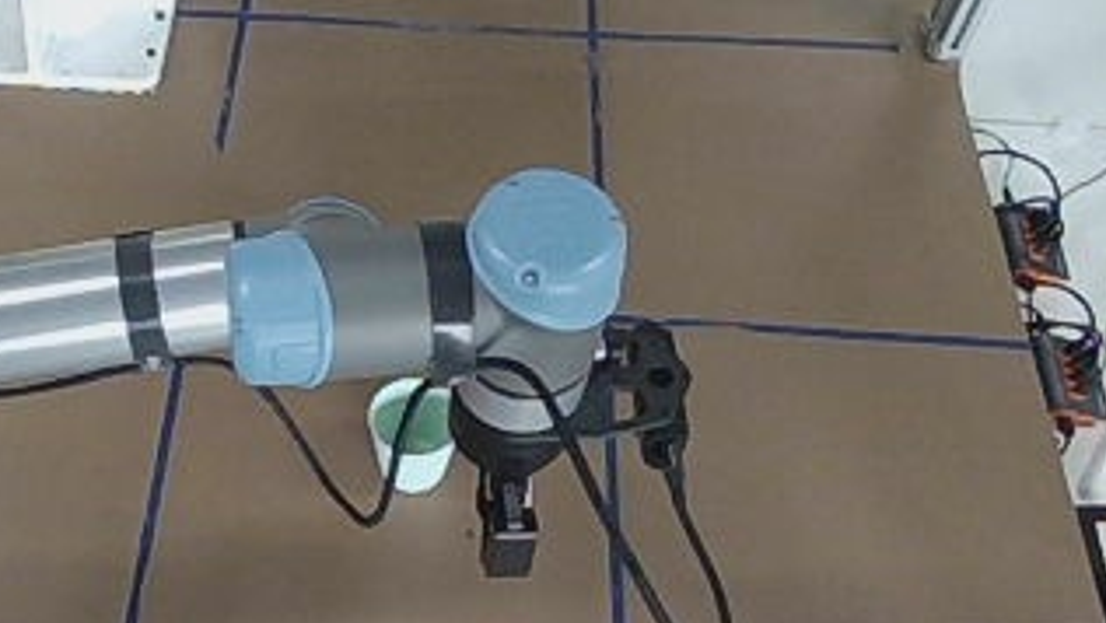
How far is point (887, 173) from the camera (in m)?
1.348
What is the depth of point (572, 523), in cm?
111.5
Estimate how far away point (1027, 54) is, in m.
1.597
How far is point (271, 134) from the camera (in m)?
1.371
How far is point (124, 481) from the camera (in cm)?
113.5
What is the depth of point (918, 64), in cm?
142.9
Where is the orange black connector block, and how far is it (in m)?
(1065, 334), 1.294 m
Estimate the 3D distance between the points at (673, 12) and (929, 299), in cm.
45.6
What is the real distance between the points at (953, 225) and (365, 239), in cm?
90.1
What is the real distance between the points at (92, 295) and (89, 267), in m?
0.017
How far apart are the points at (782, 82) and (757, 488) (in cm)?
51.5
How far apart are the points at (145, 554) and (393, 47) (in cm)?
66.0
